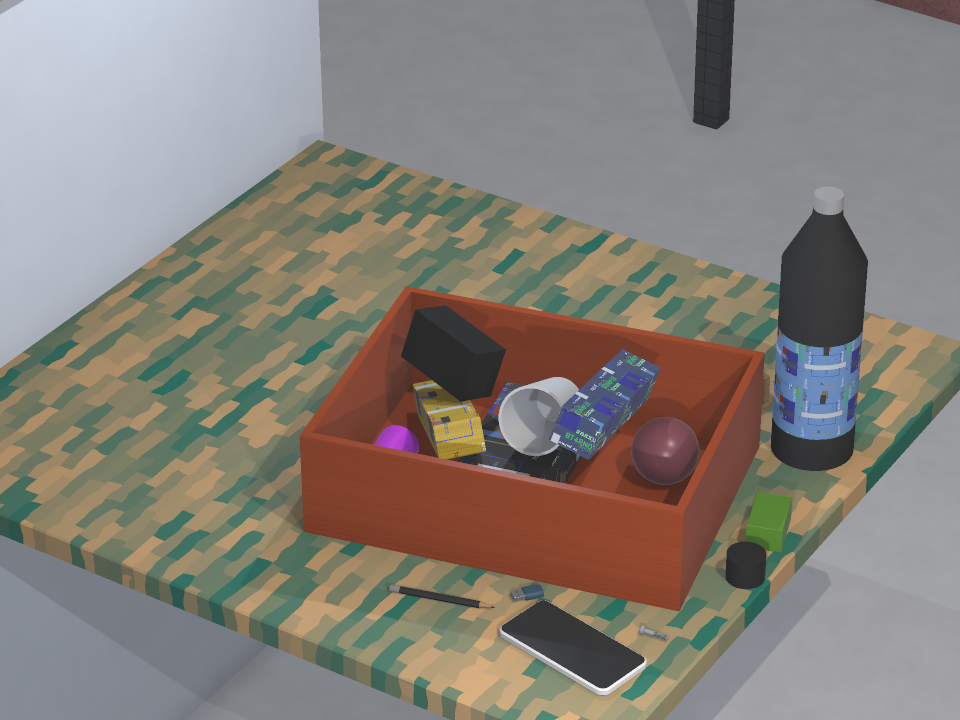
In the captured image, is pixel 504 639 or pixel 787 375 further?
pixel 787 375

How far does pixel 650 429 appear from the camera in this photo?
10.124 feet

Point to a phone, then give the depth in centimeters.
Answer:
[573,647], 288.4 centimeters

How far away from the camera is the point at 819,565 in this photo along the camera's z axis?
4.157 m

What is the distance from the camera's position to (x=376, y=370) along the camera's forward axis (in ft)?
10.349

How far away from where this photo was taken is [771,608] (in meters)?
4.077

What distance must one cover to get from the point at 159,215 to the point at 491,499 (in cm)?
73.5

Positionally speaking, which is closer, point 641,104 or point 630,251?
point 630,251

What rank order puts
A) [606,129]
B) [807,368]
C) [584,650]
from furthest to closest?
[606,129], [807,368], [584,650]

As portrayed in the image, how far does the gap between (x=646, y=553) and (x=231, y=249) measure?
823 mm

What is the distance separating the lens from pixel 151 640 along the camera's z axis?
3758mm

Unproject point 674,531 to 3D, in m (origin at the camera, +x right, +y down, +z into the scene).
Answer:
(0.188, 0.166, 2.892)

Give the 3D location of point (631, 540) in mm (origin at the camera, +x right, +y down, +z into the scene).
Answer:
(148, 176, 2916)

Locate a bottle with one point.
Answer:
(819, 340)

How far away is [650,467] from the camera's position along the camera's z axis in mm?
3080

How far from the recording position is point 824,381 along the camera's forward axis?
3.079m

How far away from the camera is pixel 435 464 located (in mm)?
2950

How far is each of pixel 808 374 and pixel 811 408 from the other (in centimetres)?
4.2

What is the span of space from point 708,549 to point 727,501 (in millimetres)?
70
